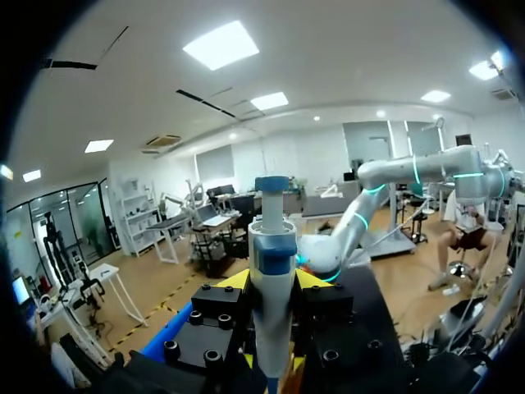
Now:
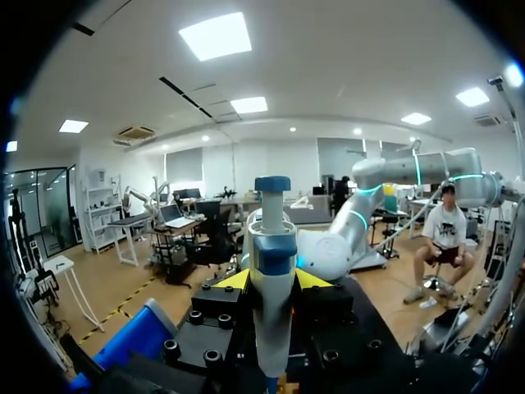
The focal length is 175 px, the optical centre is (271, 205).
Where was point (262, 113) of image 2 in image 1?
[284, 107]
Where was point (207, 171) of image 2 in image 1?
[239, 166]
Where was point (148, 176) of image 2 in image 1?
[181, 178]
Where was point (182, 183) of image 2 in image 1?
[215, 180]
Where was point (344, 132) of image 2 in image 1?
[369, 115]
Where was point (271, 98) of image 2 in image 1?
[289, 92]
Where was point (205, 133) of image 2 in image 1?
[231, 131]
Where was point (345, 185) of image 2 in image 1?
hidden
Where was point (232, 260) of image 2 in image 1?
hidden
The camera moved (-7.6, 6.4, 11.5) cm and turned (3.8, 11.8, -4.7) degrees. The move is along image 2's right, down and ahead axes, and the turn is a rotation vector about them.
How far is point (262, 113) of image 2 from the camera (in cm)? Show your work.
In image 1: (284, 107)
Lens distortion: too large to triangulate
Estimated depth ≈ 329.7 cm
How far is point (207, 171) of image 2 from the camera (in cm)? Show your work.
In image 1: (239, 166)
Lens distortion: small
Corrected for the turn = (239, 166) rotated by (-3.8, -11.8, 4.7) degrees = (204, 172)
Parallax in x = 204 - 207 = -3 px, too small to triangulate
Estimated depth ≈ 511.8 cm
